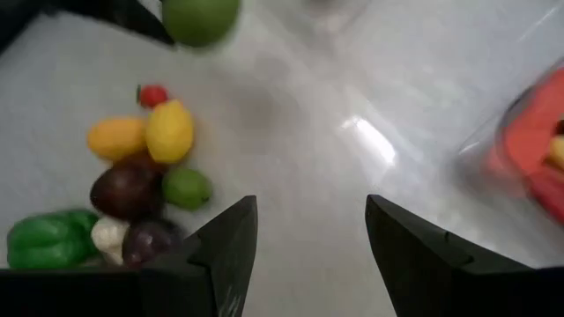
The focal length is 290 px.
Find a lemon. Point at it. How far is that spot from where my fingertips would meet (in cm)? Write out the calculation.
Where the fingertips would meet: at (312, 208), depth: about 10.9 cm
Lemon: at (169, 131), depth: about 30.4 cm
Ahead = object depth - fingertip depth = 30.4 - 10.9 = 19.5 cm
Right of the fingertips: about -13.4 cm
Down from the fingertips: about -4.9 cm
Distance = sqrt(ahead^2 + right^2 + down^2) = sqrt(19.5^2 + (-13.4)^2 + (-4.9)^2) = 24.2 cm
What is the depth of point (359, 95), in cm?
30.5
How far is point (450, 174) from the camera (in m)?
0.28
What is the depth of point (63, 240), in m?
0.30
